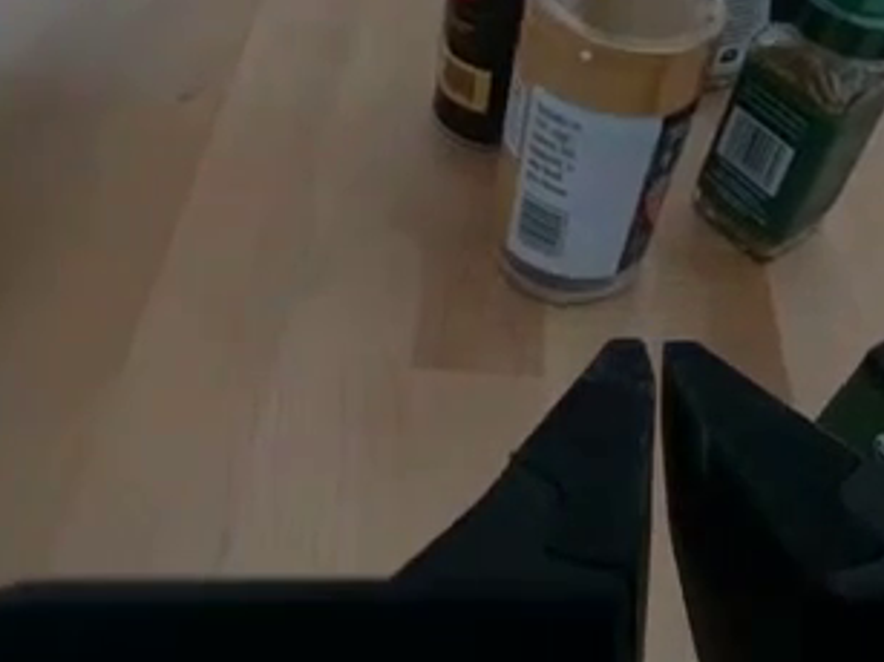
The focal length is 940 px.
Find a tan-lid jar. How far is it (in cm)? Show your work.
Pixel: (597, 116)
Edges: (510, 103), (686, 138)
Span in pixels = sqrt((686 - 510)^2 + (138 - 103)^2) = 179 px
True span ≈ 5.4 cm
Distance from the camera = focal length * true span / span in pixels = 940 * 5.4 / 179 = 28.4 cm
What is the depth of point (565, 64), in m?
0.26
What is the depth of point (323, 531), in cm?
25.8
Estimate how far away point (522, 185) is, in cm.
29.8
